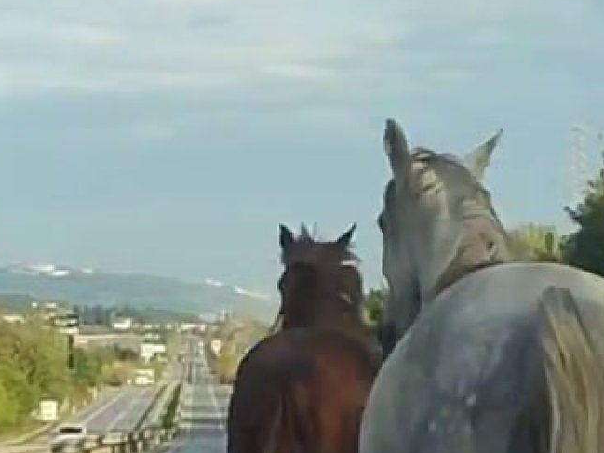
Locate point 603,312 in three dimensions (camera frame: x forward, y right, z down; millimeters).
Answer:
(8318, 901, 256)

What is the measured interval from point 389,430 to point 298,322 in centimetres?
611

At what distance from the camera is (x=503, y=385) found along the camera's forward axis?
8.30m

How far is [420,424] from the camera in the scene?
8.56 meters

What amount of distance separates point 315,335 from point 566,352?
5942mm

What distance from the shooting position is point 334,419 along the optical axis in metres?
13.7

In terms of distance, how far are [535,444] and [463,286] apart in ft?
2.26

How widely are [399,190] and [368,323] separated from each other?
649cm

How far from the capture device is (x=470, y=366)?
838 cm

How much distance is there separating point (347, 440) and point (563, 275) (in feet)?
17.2

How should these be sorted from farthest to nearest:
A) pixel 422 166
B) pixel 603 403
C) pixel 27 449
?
pixel 27 449, pixel 422 166, pixel 603 403

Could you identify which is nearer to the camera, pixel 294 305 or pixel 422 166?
pixel 422 166

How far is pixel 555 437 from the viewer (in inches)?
322

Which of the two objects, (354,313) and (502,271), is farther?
(354,313)

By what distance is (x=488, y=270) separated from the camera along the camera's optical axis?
882cm

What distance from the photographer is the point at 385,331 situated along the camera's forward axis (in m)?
10.9

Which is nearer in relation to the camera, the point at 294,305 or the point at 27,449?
the point at 294,305

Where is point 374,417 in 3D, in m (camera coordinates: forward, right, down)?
(8.91, 0.23, 0.61)

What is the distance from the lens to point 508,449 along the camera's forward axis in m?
8.30

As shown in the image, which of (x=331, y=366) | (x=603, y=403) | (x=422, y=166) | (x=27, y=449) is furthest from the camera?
(x=27, y=449)

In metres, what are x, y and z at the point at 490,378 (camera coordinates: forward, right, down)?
(8.33, 0.57, 0.45)

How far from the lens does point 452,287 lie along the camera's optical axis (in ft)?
29.0

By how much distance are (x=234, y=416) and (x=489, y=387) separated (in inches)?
223
